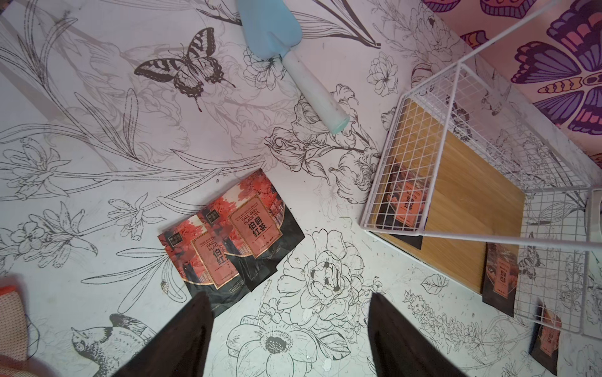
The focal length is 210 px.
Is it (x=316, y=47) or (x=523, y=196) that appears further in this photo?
(x=523, y=196)

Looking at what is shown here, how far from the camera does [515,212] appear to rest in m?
0.351

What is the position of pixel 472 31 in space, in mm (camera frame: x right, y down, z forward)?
(317, -249, 366)

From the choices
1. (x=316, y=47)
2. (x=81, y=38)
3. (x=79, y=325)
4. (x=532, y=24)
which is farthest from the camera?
(x=532, y=24)

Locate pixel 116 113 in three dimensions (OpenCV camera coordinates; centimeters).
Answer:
(-15.9, -6.0, 19.1)

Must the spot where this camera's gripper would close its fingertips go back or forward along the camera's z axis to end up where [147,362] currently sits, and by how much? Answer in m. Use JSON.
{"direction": "back", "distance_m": 0.036}

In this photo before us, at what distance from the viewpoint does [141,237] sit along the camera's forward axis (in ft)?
0.615

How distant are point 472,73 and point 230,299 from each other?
0.350 meters

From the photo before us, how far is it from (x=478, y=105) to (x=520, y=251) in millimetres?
248

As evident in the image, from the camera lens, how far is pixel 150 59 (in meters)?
0.206

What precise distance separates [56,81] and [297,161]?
0.225 meters

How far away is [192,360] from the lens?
0.080 meters

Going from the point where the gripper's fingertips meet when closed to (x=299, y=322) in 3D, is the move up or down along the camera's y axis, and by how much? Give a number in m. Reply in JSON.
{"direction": "down", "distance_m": 0.088}

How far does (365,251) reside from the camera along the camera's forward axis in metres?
0.262

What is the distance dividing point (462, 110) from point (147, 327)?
19.85 inches

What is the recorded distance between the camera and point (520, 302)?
1.142 ft

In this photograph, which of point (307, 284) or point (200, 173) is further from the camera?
point (307, 284)

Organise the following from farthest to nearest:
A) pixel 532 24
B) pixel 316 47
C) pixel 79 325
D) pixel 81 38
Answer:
pixel 532 24 > pixel 316 47 > pixel 81 38 > pixel 79 325

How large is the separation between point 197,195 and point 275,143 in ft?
0.318

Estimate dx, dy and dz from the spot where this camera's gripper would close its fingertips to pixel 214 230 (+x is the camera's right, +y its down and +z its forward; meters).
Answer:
(-0.073, -0.009, 0.106)

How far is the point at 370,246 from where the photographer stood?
0.870 feet

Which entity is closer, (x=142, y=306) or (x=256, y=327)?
(x=142, y=306)

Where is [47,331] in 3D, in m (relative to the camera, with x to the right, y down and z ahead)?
(-0.187, 0.106, 0.161)

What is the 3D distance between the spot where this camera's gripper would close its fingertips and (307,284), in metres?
0.148

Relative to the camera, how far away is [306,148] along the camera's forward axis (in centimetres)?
25.1

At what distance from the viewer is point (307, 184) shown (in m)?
0.246

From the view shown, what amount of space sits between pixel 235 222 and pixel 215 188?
0.038 m
